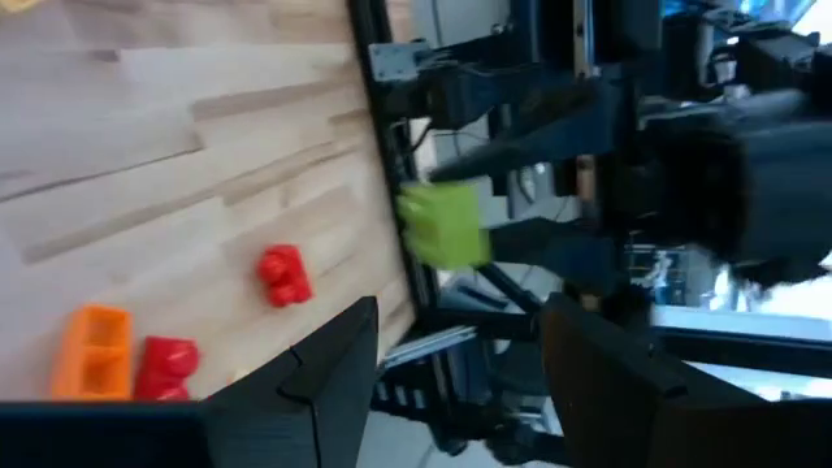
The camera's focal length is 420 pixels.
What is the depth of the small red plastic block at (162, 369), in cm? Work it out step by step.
Real size ≈ 4.0 cm
Edge pixels: (140, 365), (190, 375)
Size in the image = √((190 - 140)² + (375 - 365)²) = 51 px
Depth = focal length · real size / size in the image = 420 · 4.0 / 51 = 32.9 cm
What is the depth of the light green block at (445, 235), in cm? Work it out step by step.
Real size ≈ 3.4 cm
Edge pixels: (435, 185), (452, 269)
Size in the image = √((452 - 435)² + (269 - 185)²) = 86 px
Depth = focal length · real size / size in the image = 420 · 3.4 / 86 = 16.6 cm
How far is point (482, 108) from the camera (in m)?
0.554
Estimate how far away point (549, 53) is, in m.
0.217
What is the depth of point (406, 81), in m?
0.609
